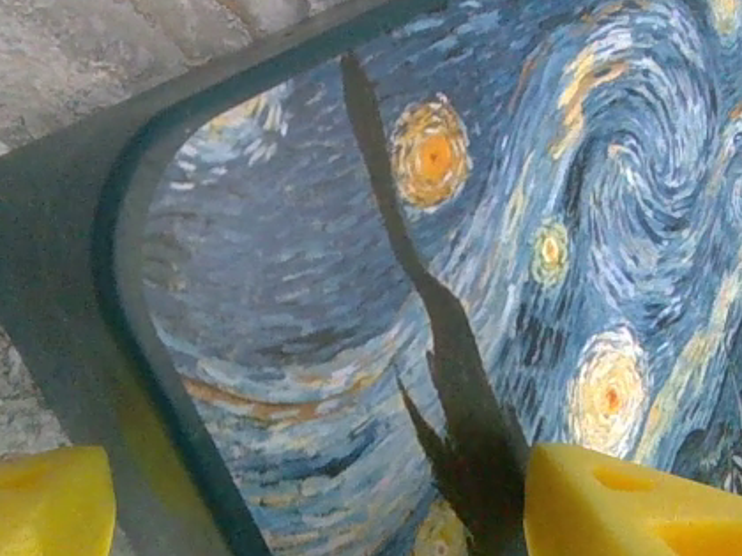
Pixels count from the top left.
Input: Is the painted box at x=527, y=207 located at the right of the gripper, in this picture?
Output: Yes.
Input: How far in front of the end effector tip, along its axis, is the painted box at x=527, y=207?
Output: Still 1.4 cm.
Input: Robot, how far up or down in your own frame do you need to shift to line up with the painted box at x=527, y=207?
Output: Looks like 3.4 cm up.
